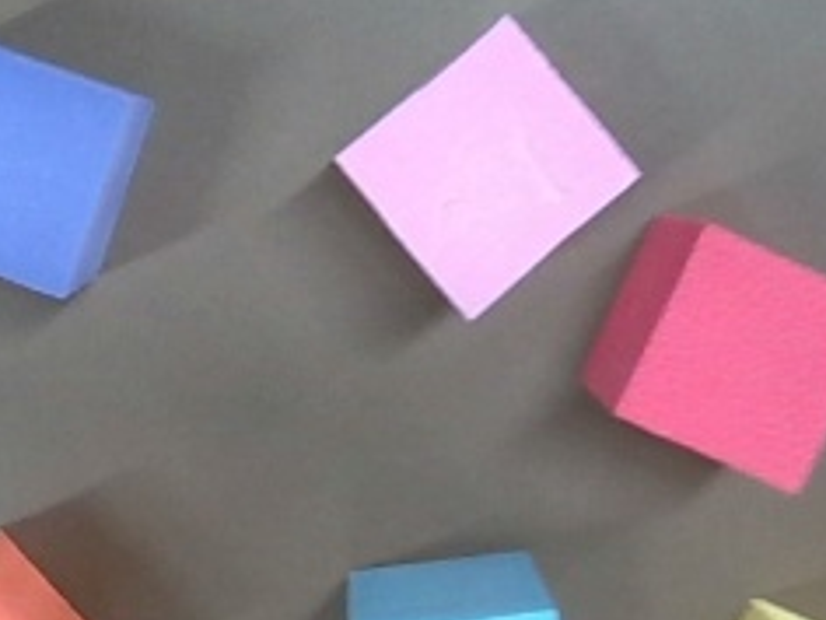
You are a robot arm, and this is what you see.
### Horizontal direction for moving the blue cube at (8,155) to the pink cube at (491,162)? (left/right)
right

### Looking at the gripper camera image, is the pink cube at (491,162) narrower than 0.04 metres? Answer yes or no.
no

